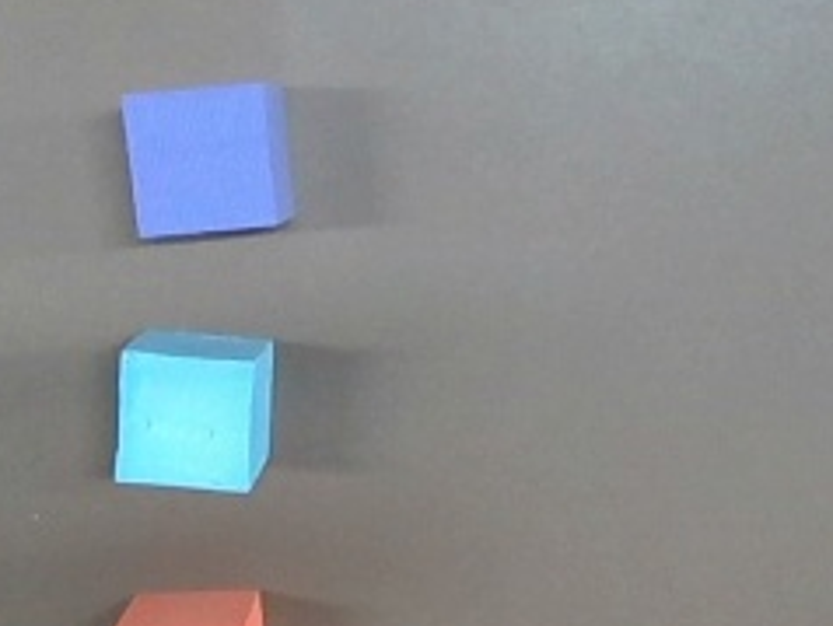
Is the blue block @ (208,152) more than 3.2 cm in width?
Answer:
yes
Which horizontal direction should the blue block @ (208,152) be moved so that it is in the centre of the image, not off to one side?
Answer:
right
